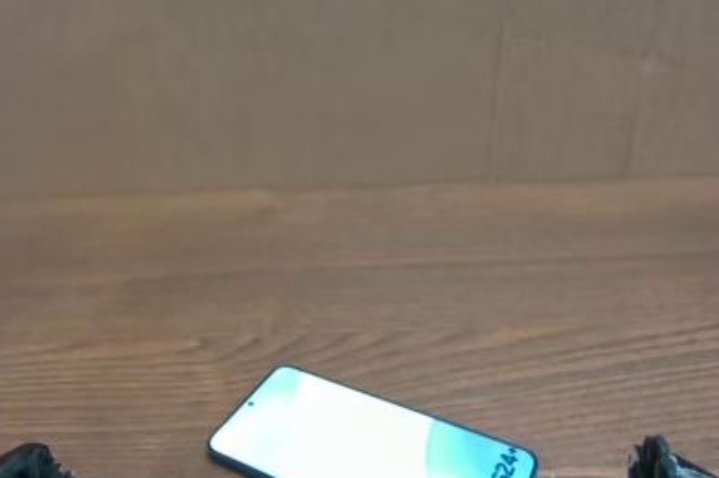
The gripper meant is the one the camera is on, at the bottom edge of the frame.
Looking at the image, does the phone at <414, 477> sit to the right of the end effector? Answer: yep
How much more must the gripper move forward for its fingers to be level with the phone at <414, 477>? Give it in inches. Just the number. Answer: 5.5
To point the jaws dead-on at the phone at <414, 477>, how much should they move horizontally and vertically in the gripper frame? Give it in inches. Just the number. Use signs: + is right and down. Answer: [1.2, 5.6]
